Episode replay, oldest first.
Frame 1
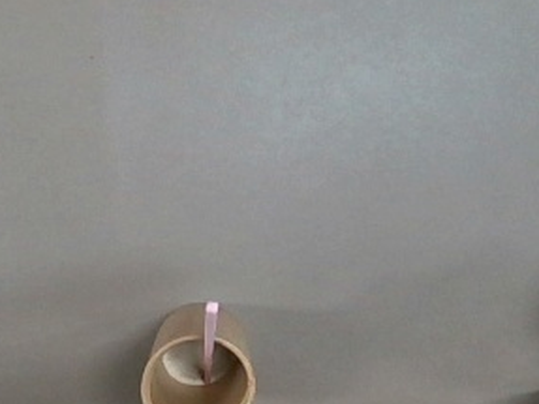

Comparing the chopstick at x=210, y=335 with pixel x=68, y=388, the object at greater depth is pixel x=68, y=388.
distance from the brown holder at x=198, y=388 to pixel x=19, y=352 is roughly 6.5 inches
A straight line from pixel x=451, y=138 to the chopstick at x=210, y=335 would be 11.0 inches long.
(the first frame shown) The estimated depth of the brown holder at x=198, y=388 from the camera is 24.7 inches.
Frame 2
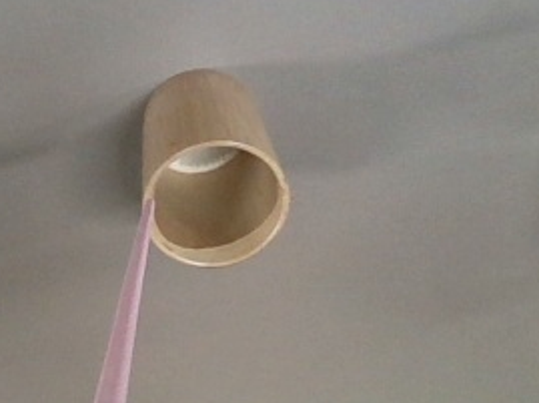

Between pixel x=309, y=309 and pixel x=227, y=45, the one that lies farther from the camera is pixel x=309, y=309.
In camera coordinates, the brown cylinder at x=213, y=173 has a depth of 21.6 inches.
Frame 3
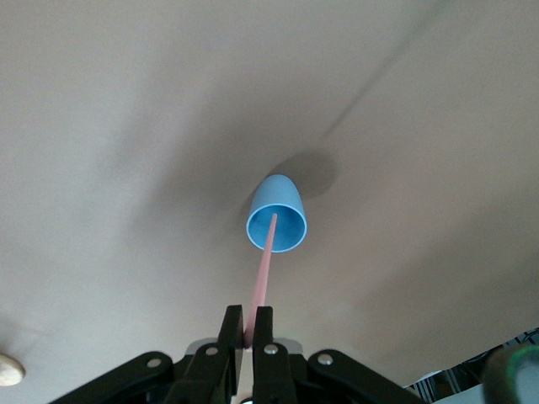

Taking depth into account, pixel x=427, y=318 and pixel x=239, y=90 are 22.7 inches apart.
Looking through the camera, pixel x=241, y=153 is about 18.7 inches away.
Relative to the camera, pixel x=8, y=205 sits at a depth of 20.8 inches.
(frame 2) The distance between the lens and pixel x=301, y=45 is 20.9 inches.
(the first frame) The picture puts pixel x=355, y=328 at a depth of 25.6 inches.
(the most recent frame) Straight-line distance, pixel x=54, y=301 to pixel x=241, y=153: 20.1 inches.
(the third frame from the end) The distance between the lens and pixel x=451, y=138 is 25.4 inches.
